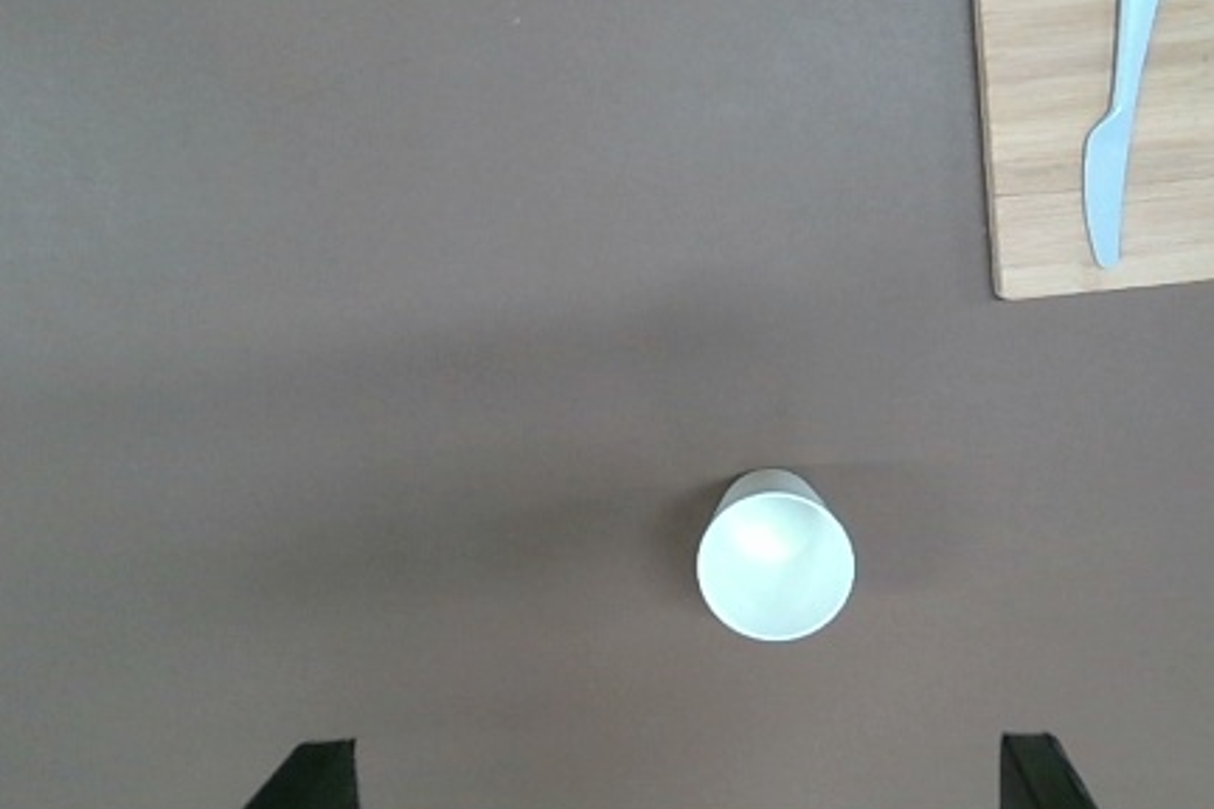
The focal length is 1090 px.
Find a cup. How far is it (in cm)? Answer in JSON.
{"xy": [774, 563], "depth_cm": 54.8}
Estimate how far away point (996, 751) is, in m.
0.64
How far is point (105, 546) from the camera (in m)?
0.61
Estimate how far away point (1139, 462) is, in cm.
61.2
